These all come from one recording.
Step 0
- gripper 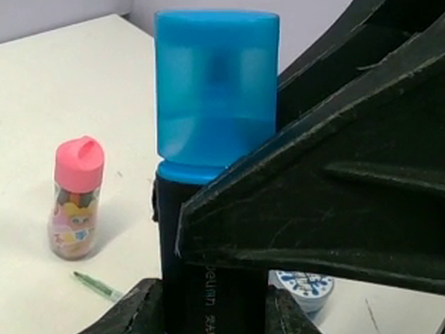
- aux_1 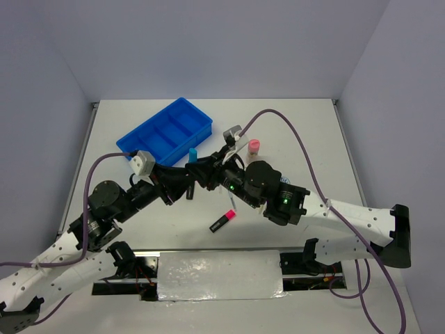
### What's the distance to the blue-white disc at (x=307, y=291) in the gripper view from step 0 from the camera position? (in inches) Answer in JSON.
{"value_in": 20}

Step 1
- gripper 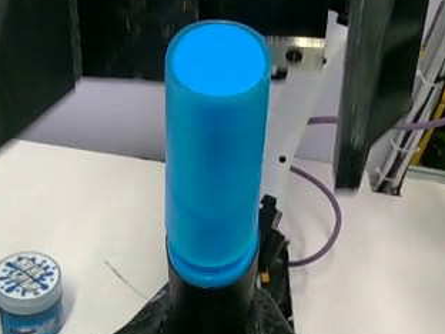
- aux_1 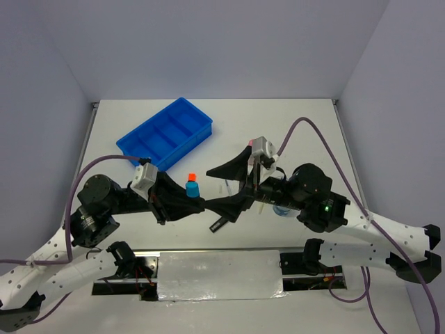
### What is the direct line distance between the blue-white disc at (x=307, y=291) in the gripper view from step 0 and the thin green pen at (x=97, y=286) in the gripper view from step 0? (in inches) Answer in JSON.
{"value_in": 8}

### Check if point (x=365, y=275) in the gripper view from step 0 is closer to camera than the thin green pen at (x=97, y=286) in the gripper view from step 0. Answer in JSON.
{"value": true}

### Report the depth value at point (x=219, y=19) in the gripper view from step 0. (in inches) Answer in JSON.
{"value_in": 5}

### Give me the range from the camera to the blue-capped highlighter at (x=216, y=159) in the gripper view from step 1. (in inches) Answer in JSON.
{"value_in": 3}

